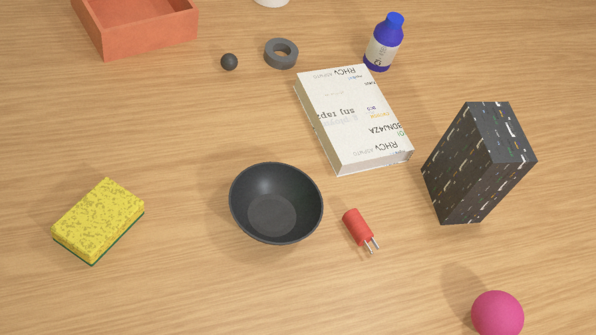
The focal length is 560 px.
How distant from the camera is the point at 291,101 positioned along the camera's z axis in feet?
3.049

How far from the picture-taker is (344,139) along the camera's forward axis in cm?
86.3

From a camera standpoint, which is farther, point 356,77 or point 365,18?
point 365,18

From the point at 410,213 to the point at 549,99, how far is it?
1.391 feet

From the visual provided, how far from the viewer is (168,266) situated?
72.3 centimetres

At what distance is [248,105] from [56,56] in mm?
308

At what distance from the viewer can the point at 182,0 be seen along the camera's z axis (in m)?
0.944

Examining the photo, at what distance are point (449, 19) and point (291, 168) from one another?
55.5 centimetres

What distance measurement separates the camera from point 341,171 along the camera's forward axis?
2.803ft

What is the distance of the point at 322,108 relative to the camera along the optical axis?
2.922 ft

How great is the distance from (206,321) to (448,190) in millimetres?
388

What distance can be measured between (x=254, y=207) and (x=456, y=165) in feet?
0.958

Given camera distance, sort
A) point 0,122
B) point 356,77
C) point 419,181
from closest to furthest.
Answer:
1. point 0,122
2. point 419,181
3. point 356,77

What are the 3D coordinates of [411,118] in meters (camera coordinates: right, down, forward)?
(0.194, -0.084, 0.963)

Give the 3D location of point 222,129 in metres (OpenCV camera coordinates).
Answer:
(-0.116, -0.058, 0.866)

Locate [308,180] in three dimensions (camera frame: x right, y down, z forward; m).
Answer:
(0.016, 0.018, 0.796)

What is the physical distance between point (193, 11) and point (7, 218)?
423 millimetres

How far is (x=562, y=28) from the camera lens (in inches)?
47.50

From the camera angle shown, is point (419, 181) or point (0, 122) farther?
point (419, 181)

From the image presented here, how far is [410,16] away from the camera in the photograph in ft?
3.683

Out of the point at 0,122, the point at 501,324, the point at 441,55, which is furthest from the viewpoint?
the point at 441,55

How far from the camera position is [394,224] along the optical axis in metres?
0.831

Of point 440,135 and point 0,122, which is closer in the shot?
point 0,122
